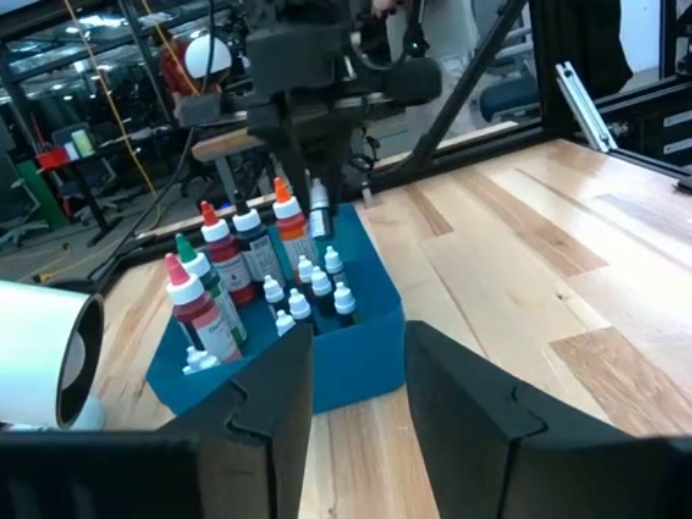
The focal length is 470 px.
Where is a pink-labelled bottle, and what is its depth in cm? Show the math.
Pixel: (195, 309)
Endpoints: (178, 320), (213, 300)
Apparent size = √((213 − 178)² + (320 − 300)²) = 40 px
Actual size ≈ 3.2 cm
Distance from the camera = focal length × actual size ÷ apparent size = 470 × 3.2 ÷ 40 = 37.6 cm
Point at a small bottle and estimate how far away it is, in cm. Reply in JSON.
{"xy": [346, 304], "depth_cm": 39.7}
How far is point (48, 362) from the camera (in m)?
0.324
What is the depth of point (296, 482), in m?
0.081
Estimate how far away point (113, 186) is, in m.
3.715
